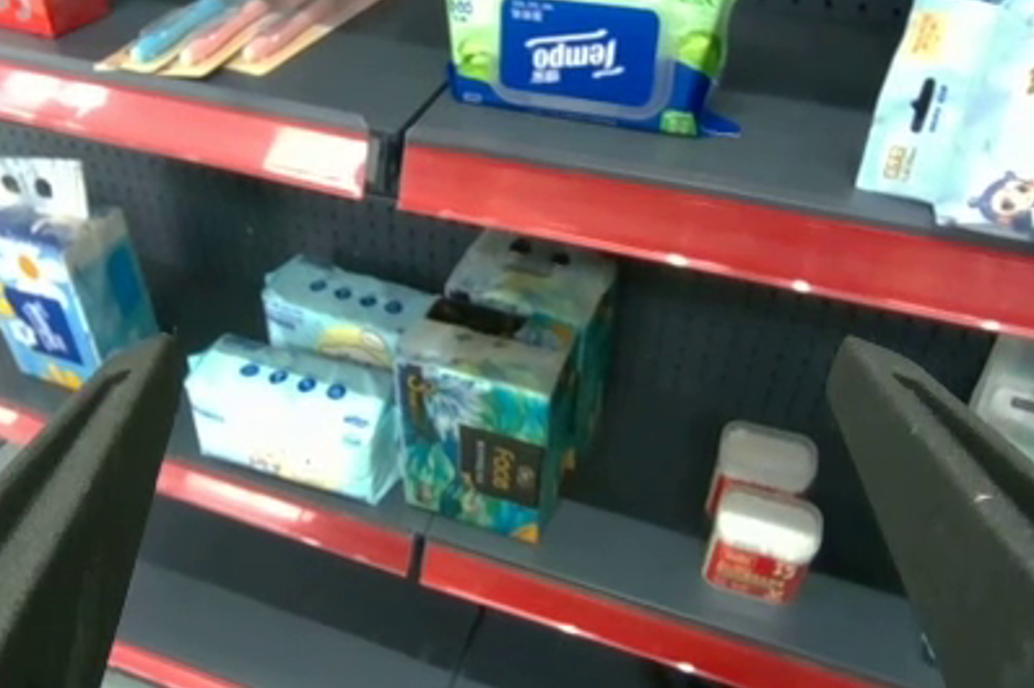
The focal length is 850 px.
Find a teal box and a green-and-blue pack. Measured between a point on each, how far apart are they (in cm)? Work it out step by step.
Teal box: at (58, 266), depth ≈ 77.5 cm
Green-and-blue pack: at (588, 14), depth ≈ 48.8 cm
Offset in the image plane ≈ 44.8 cm
Depth offset = 77.5 − 48.8 = 28.7 cm
Distance = √(offset in the image plane² + depth offset²) = √(44.8² + 28.7²) = 53.2 cm
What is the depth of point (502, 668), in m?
1.06
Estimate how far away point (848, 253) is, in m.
0.46
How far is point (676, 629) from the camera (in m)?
0.72
